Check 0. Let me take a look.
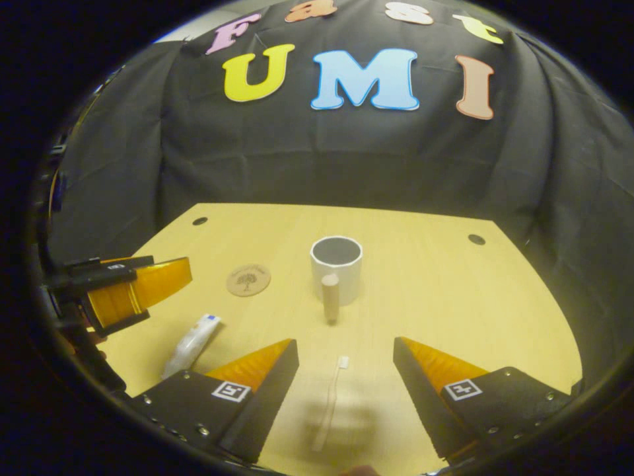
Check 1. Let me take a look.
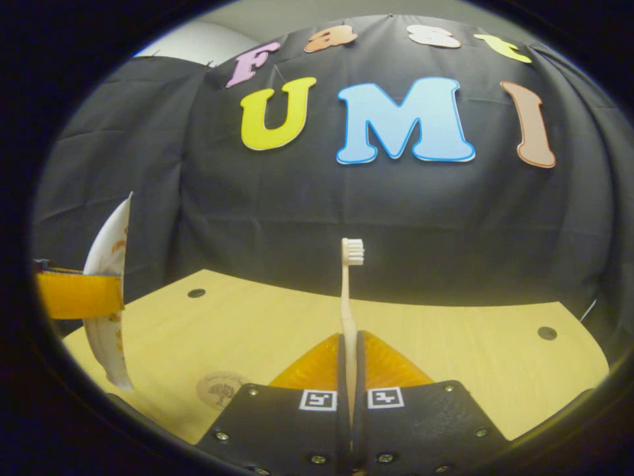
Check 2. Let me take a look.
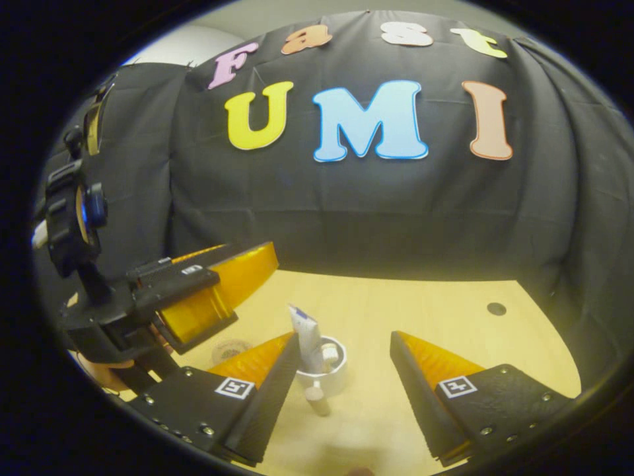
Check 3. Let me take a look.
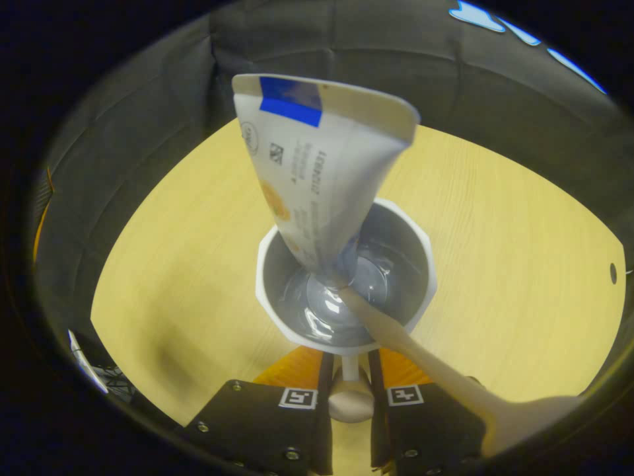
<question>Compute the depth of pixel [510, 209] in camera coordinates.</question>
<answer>19.7 centimetres</answer>
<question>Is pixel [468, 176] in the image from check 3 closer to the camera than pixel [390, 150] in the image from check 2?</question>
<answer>Yes</answer>
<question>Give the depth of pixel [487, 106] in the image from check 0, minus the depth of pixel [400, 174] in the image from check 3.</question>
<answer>11.6 centimetres</answer>
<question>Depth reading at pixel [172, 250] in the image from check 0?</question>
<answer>48.9 centimetres</answer>
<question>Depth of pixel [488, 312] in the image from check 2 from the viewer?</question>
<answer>32.8 centimetres</answer>
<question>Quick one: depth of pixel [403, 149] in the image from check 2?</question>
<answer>50.7 centimetres</answer>
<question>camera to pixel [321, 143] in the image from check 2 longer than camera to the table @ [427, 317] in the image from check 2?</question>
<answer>Yes</answer>
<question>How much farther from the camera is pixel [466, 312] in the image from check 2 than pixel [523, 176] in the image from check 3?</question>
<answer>13.6 centimetres</answer>
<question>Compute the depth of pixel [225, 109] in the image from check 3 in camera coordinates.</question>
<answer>50.7 centimetres</answer>
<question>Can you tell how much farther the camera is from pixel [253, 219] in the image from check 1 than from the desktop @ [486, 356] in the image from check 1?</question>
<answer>51.6 centimetres</answer>
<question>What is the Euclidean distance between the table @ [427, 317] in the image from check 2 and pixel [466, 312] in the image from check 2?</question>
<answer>9.7 centimetres</answer>
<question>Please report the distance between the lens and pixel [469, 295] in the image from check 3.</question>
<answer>16.7 centimetres</answer>
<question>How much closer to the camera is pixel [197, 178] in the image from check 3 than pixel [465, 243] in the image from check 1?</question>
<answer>8.5 centimetres</answer>
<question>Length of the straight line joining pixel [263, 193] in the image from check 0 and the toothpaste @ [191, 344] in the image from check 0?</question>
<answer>71.9 centimetres</answer>
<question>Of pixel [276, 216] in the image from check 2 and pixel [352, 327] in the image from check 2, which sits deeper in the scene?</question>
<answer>Pixel [276, 216] in the image from check 2</answer>
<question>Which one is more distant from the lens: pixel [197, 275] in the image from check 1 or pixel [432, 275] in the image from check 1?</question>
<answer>Pixel [197, 275] in the image from check 1</answer>
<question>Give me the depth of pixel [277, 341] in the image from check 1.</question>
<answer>32.2 centimetres</answer>
